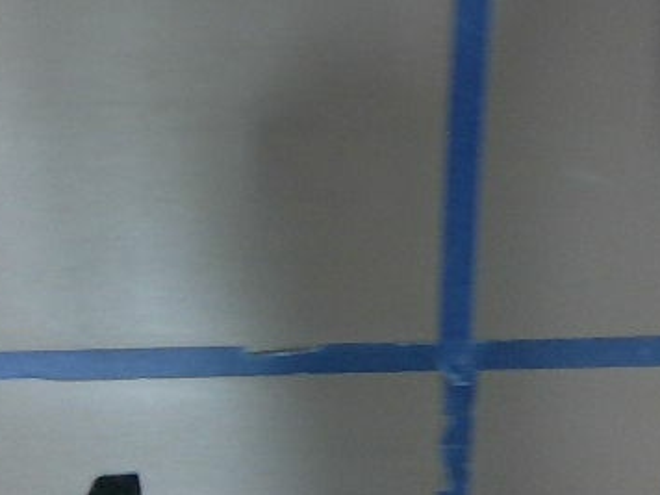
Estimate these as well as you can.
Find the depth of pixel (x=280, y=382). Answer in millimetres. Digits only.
259
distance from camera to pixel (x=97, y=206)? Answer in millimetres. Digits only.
240
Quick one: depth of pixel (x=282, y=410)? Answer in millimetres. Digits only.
262
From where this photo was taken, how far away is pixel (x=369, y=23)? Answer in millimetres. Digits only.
222
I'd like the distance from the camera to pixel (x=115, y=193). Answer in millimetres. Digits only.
238
